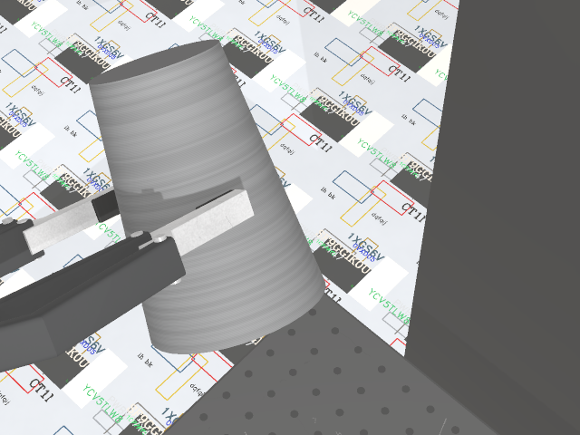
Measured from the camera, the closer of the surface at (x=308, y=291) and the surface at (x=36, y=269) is the surface at (x=308, y=291).
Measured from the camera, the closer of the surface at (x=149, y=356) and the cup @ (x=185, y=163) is the cup @ (x=185, y=163).
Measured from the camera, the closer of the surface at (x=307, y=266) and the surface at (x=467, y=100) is the surface at (x=307, y=266).
